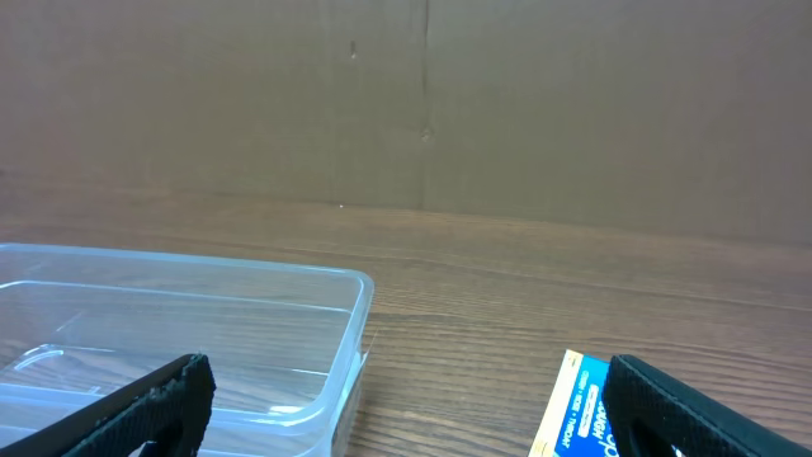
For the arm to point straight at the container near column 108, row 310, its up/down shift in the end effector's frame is 13.5 centimeters down.
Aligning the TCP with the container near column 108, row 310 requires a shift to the left.
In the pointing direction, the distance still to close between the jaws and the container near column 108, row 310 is 21.0 centimeters.
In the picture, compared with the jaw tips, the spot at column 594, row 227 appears higher.
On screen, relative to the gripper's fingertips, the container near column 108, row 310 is higher.
